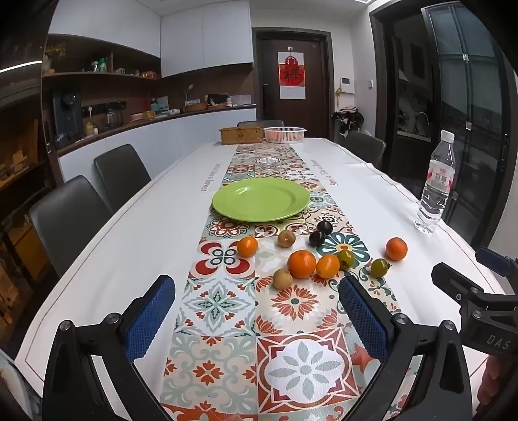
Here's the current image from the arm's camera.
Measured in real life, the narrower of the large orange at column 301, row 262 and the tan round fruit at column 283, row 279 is the tan round fruit.
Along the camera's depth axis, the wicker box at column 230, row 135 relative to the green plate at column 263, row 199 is farther.
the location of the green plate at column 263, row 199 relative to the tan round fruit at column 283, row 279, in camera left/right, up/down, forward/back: 1.8 cm left, 12.3 cm up and 22.6 cm forward
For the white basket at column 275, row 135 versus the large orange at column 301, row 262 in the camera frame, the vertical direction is up.
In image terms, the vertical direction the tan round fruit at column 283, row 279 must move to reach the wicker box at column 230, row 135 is up.
